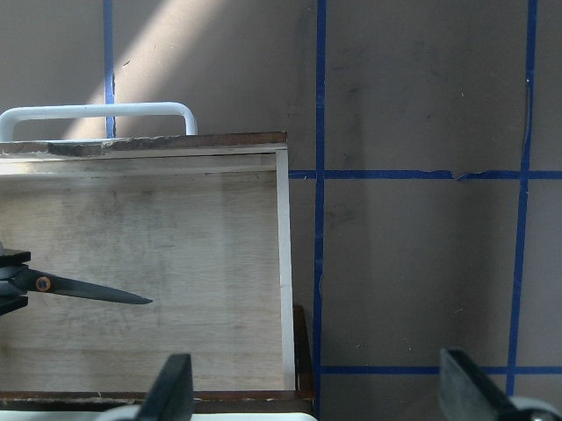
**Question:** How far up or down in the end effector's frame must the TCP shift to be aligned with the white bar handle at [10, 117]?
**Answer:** up by 11.6 cm

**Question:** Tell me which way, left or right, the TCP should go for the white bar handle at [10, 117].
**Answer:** left

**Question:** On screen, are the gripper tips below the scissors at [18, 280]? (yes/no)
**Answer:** yes

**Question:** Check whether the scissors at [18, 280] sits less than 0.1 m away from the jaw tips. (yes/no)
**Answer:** no

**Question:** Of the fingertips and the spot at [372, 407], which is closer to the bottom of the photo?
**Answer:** the spot at [372, 407]

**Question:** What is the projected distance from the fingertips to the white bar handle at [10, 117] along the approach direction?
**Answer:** about 18.2 cm

